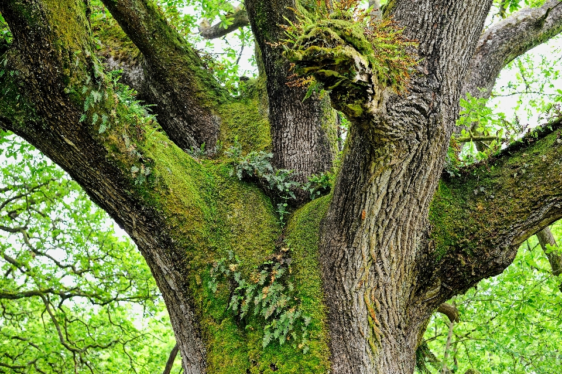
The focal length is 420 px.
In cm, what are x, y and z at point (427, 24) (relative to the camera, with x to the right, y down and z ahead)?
(115, -128, 332)

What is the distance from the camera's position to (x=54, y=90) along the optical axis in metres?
3.27

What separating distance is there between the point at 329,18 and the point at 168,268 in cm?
257

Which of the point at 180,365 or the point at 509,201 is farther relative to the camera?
the point at 180,365

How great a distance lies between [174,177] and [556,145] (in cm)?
329

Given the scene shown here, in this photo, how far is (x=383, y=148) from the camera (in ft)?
9.90

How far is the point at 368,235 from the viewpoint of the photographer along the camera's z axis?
11.2ft

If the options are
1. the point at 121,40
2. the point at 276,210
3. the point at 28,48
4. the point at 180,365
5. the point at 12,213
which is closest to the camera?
the point at 28,48

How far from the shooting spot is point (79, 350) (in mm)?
8562

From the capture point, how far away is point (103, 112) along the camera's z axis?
11.3 ft

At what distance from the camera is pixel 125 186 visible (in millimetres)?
3611

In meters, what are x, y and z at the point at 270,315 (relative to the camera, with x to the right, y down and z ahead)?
(-0.09, 1.13, 3.68)

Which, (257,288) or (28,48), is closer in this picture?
(28,48)

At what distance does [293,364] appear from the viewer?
3.46 m

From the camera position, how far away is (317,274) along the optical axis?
12.4 ft

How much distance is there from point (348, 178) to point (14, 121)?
2868 millimetres

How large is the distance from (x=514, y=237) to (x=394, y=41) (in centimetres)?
196

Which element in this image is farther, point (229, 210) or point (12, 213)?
point (12, 213)

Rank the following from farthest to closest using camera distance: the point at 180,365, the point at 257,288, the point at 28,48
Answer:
the point at 180,365 > the point at 257,288 > the point at 28,48

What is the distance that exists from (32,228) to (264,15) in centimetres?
844

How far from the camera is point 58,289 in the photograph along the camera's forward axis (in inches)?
358

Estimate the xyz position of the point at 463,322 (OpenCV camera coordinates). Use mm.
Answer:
(4730, 3515, 10906)

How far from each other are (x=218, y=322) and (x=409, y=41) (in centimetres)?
277
